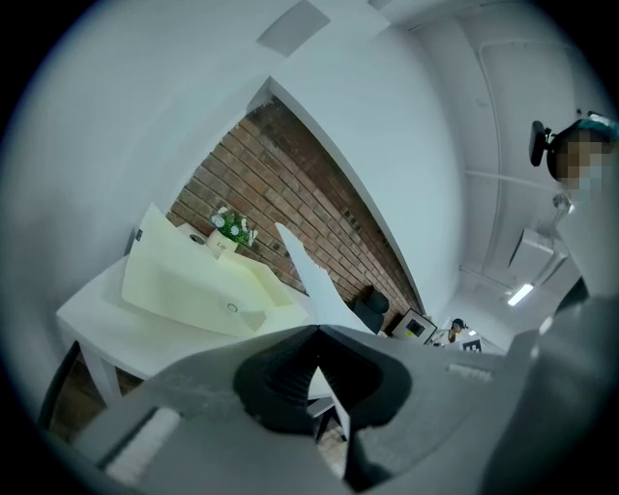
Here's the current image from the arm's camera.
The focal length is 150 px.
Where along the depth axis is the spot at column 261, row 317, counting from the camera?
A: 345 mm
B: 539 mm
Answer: A
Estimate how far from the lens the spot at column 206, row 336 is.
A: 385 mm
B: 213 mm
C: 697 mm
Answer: B
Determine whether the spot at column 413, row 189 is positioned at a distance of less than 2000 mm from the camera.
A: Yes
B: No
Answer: A
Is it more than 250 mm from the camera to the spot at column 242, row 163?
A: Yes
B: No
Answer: A
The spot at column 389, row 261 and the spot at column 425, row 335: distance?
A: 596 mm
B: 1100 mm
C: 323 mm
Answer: B
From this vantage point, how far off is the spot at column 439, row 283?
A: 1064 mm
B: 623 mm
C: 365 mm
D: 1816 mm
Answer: D
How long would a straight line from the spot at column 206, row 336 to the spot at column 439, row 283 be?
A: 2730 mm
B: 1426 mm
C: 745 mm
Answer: A
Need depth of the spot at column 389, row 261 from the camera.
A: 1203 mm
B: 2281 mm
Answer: A
